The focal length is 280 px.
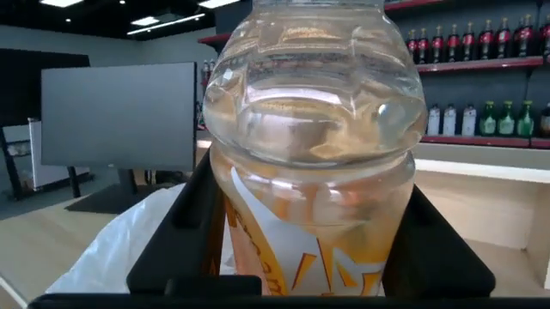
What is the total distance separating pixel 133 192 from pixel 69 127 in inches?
9.56

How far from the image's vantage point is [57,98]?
0.74 meters

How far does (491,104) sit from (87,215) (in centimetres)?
197.7

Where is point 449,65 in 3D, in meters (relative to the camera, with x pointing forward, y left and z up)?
(1.586, -1.002, 0.511)

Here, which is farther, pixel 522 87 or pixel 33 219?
pixel 522 87

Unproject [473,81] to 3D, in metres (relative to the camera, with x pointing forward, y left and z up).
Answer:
(1.647, -1.190, 0.435)

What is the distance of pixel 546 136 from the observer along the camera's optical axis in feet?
4.81

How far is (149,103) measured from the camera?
2.325 feet

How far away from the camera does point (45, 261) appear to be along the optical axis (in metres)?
0.54

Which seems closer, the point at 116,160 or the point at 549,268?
the point at 549,268

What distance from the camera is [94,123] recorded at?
73.5 centimetres

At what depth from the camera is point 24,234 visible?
647 mm

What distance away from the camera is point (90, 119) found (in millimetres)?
736

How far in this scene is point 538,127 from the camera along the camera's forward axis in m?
1.50

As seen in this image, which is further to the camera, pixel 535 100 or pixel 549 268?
pixel 535 100

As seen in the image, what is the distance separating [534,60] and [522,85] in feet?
0.64

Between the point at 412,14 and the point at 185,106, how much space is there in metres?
1.57
